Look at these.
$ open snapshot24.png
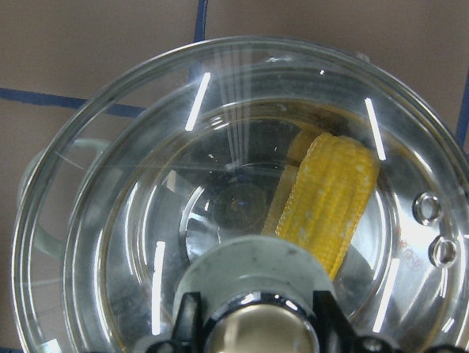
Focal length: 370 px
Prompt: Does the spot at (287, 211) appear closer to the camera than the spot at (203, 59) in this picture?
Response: no

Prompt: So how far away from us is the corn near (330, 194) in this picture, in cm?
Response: 23.2 centimeters

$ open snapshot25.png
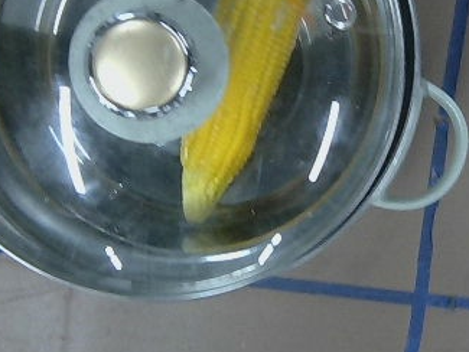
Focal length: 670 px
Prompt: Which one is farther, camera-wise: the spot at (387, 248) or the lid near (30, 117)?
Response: the spot at (387, 248)

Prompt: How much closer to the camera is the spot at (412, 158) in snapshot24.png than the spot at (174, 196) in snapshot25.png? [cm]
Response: 22.0 centimeters

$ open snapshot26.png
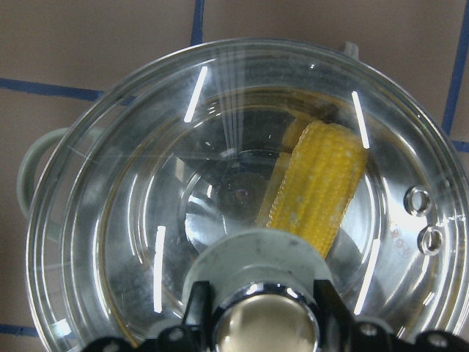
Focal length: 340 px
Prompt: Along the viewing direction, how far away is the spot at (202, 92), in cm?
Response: 20.3 centimeters

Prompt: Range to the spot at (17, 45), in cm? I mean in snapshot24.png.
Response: 30.9 centimeters

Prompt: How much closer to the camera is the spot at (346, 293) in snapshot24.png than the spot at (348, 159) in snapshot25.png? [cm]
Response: 9.2 centimeters

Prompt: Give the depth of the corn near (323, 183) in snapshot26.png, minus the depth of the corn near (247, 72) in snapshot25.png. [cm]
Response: -14.6 centimeters

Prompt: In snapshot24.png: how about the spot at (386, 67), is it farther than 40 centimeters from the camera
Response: no

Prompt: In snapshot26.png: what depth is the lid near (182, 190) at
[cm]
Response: 25.5 centimeters

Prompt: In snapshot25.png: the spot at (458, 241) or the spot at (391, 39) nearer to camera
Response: the spot at (391, 39)

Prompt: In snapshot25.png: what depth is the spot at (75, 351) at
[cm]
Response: 51.4 centimeters

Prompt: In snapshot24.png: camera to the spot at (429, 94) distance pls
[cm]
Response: 32.3 centimeters

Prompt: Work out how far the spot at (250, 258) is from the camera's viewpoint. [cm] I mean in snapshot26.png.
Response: 15.3 centimeters

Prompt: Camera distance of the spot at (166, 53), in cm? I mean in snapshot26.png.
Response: 30.2 centimeters

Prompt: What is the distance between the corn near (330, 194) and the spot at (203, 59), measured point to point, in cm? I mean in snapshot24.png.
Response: 11.3 centimeters

